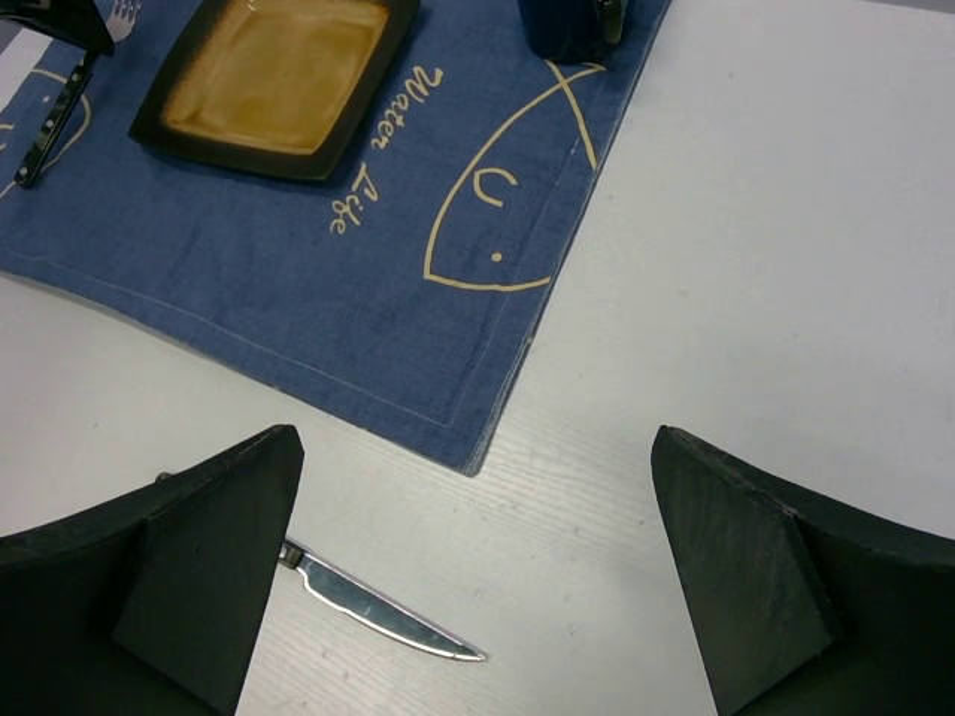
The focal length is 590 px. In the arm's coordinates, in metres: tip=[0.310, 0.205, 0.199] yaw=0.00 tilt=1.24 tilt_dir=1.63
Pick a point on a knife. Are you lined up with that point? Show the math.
Knife: pixel (336, 588)
Going straight down, the gripper lands at: (536, 520)
Offset right in the picture ~ -0.114 m
Offset up in the picture ~ -0.036 m
Picture right, in the arm's axes = (cos(yaw), sin(yaw)) = (cos(0.00), sin(0.00)) = (1.000, 0.000)
Picture up, in the arm's axes = (-sin(yaw), cos(yaw)) = (0.000, 1.000)
Move = offset right * picture right + offset up * picture up = -0.114 * (1.000, 0.000) + (-0.036) * (0.000, 1.000) = (-0.114, -0.036) m
New position = tip + move = (0.310, 0.205) + (-0.114, -0.036) = (0.196, 0.169) m
Distance to move = sqrt((-0.114)**2 + (-0.036)**2) = 0.120 m
Lined up (within 0.02 m)? 0.120 >= 0.02, so no
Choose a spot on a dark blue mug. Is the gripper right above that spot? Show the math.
Dark blue mug: pixel (569, 30)
Going straight down, the gripper lands at: (536, 520)
Offset right in the picture ~ 0.039 m
Offset up in the picture ~ 0.323 m
Picture right, in the arm's axes = (cos(yaw), sin(yaw)) = (cos(0.00), sin(0.00)) = (1.000, 0.000)
Picture up, in the arm's axes = (-sin(yaw), cos(yaw)) = (0.000, 1.000)
Move = offset right * picture right + offset up * picture up = 0.039 * (1.000, 0.000) + 0.323 * (0.000, 1.000) = (0.039, 0.323) m
New position = tip + move = (0.310, 0.205) + (0.039, 0.323) = (0.349, 0.528) m
Distance to move = sqrt(0.039**2 + 0.323**2) = 0.325 m
Lined up (within 0.02 m)? 0.325 >= 0.02, so no
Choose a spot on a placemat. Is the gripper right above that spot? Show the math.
Placemat: pixel (379, 291)
Going straight down, the gripper lands at: (536, 520)
Offset right in the picture ~ -0.097 m
Offset up in the picture ~ 0.148 m
Picture right, in the arm's axes = (cos(yaw), sin(yaw)) = (cos(0.00), sin(0.00)) = (1.000, 0.000)
Picture up, in the arm's axes = (-sin(yaw), cos(yaw)) = (0.000, 1.000)
Move = offset right * picture right + offset up * picture up = -0.097 * (1.000, 0.000) + 0.148 * (0.000, 1.000) = (-0.097, 0.148) m
New position = tip + move = (0.310, 0.205) + (-0.097, 0.148) = (0.213, 0.353) m
Distance to move = sqrt((-0.097)**2 + 0.148**2) = 0.177 m
Lined up (within 0.02 m)? 0.177 >= 0.02, so no
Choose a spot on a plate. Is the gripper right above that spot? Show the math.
Plate: pixel (263, 88)
Going straight down, the gripper lands at: (536, 520)
Offset right in the picture ~ -0.207 m
Offset up in the picture ~ 0.341 m
Picture right, in the arm's axes = (cos(yaw), sin(yaw)) = (cos(0.00), sin(0.00)) = (1.000, 0.000)
Picture up, in the arm's axes = (-sin(yaw), cos(yaw)) = (0.000, 1.000)
Move = offset right * picture right + offset up * picture up = -0.207 * (1.000, 0.000) + 0.341 * (0.000, 1.000) = (-0.207, 0.341) m
New position = tip + move = (0.310, 0.205) + (-0.207, 0.341) = (0.103, 0.546) m
Distance to move = sqrt((-0.207)**2 + 0.341**2) = 0.399 m
Lined up (within 0.02 m)? 0.399 >= 0.02, so no
